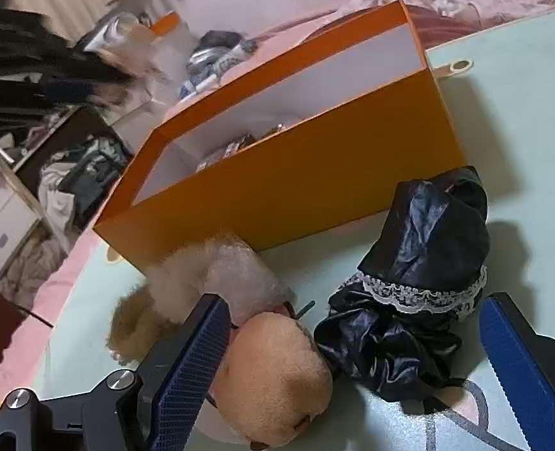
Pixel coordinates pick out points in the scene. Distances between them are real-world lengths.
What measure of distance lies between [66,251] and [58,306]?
3.854 feet

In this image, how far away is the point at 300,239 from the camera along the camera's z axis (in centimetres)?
23.0

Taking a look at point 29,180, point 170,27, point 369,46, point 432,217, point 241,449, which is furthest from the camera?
point 29,180

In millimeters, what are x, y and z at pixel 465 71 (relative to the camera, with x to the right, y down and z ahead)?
(134, -112, 246)

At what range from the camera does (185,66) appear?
1.613 metres

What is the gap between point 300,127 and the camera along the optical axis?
176 mm

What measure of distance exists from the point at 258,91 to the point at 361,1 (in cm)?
87.1

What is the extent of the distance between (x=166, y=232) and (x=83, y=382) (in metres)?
0.152

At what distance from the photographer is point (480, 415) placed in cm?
10.9

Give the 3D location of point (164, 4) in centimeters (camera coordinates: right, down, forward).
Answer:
(-57.4, -100.1, 157.7)

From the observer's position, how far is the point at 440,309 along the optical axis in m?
0.116

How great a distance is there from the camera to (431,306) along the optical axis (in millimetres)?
115

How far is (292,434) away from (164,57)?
5.518 ft

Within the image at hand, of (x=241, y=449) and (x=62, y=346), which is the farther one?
(x=62, y=346)

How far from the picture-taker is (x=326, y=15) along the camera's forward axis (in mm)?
1318

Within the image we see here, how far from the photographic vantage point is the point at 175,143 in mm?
347

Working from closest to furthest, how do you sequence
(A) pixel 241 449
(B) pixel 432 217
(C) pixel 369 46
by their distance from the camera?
(B) pixel 432 217 < (A) pixel 241 449 < (C) pixel 369 46

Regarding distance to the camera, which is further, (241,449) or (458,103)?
(458,103)

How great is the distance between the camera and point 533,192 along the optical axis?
15.2 centimetres

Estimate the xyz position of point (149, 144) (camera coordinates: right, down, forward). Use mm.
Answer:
(-118, -70, 338)

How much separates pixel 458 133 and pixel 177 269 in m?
0.178

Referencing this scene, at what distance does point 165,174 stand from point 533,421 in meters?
0.325
